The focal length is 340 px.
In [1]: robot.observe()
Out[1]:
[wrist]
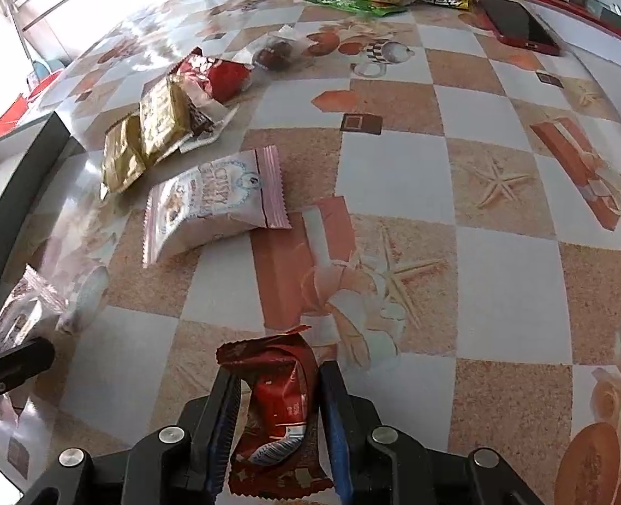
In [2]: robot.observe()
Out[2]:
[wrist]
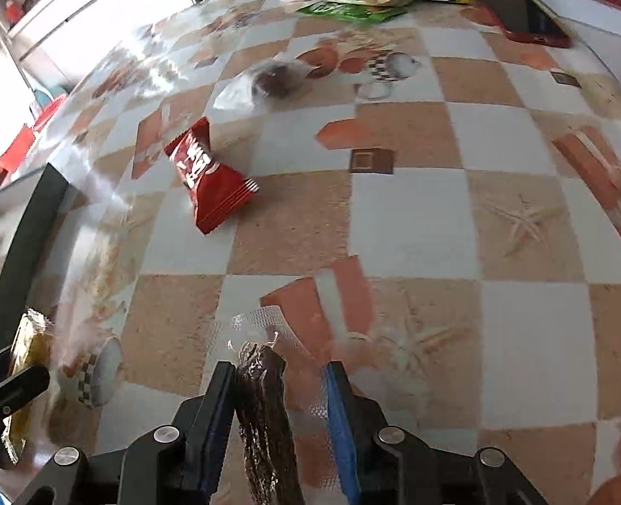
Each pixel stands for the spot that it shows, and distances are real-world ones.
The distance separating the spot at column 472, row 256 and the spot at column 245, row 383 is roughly 115 mm.
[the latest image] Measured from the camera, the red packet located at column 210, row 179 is 183 mm away.
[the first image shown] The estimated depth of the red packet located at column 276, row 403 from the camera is 95 mm.
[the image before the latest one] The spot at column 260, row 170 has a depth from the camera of 174 mm.
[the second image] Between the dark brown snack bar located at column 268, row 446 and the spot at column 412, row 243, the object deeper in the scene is the spot at column 412, row 243.
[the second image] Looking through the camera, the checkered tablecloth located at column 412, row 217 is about 163 mm away.
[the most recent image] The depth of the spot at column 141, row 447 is 62 mm.
